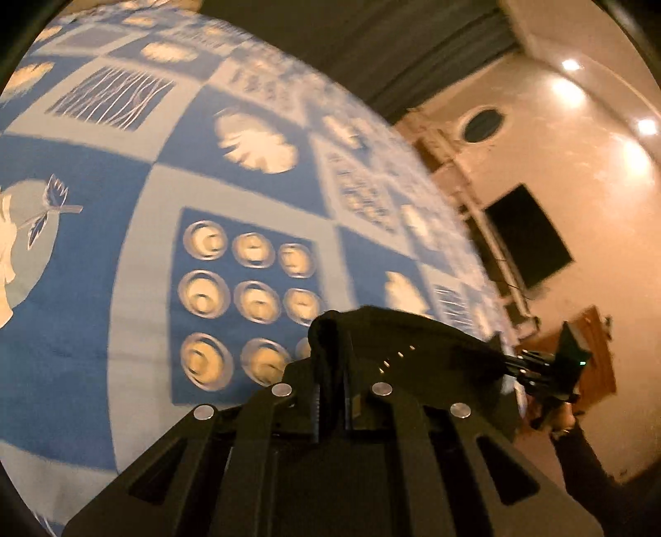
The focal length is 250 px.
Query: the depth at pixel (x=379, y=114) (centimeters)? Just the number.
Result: 261.8
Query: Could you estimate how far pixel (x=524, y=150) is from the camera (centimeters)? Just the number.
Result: 182.4
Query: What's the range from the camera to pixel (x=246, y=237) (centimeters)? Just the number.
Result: 22.0
